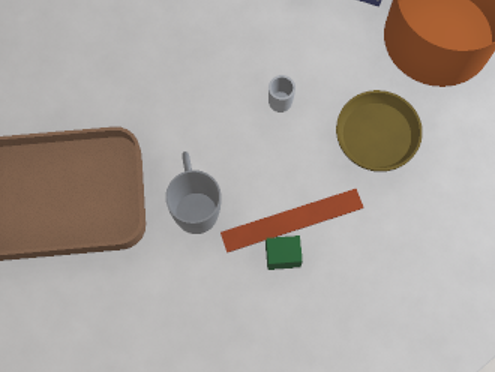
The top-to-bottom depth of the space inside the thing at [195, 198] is 7.8 cm.
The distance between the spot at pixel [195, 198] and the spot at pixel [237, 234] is 7.9 cm.
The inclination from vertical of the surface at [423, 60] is 1°.
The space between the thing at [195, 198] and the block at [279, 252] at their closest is 7.2 cm.
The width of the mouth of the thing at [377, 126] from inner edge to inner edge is 11.6 cm.
